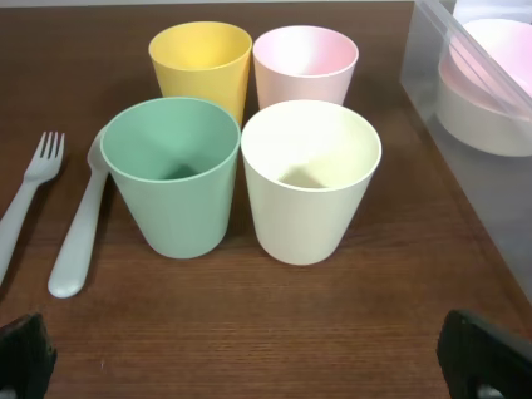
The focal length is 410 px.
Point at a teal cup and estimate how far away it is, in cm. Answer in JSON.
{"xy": [171, 138], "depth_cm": 27.0}
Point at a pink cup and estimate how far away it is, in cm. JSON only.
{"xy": [305, 55], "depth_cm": 33.2}
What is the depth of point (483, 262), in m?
0.269
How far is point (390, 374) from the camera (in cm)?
22.0
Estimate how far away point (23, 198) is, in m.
0.300
